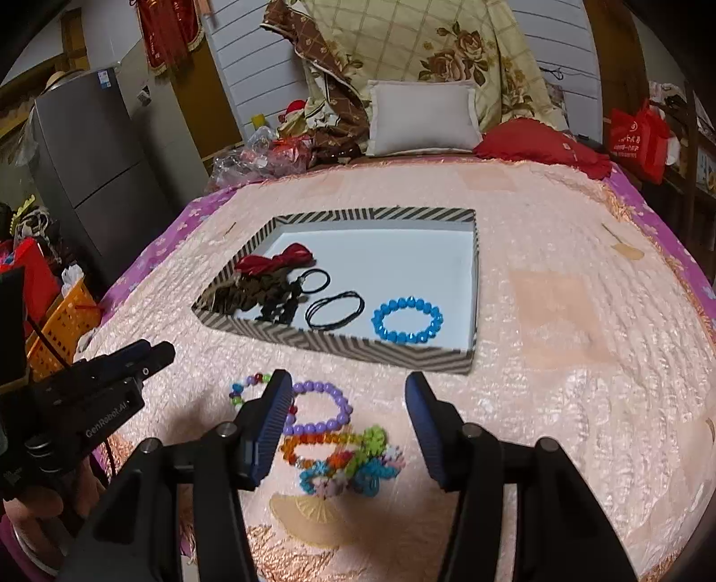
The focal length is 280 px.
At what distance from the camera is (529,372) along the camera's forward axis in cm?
18.9

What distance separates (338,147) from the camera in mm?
851

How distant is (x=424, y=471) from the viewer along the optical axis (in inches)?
6.40

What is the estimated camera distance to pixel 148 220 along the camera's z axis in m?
1.19

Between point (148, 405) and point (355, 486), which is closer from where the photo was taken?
point (355, 486)

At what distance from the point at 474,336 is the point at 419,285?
113 mm

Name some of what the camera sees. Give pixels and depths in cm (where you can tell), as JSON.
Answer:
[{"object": "blue bead bracelet", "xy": [407, 322]}, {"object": "striped tray", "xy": [339, 347], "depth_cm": 23.9}, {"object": "black hair tie", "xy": [334, 309]}, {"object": "bed", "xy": [581, 358]}]

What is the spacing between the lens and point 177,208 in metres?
1.54

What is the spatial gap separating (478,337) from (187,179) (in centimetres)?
186.4

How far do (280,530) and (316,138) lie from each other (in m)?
1.09

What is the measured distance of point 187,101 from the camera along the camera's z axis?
3.285 ft

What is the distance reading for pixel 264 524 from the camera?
0.15 m

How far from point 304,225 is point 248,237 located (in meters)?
0.15

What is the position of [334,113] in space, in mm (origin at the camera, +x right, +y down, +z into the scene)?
(-41, -733, 854)

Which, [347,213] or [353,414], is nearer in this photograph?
[353,414]

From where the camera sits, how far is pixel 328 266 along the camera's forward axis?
361 millimetres

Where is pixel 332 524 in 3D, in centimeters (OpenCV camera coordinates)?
(-0.9, 15.3, 14.8)

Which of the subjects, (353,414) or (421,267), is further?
(421,267)
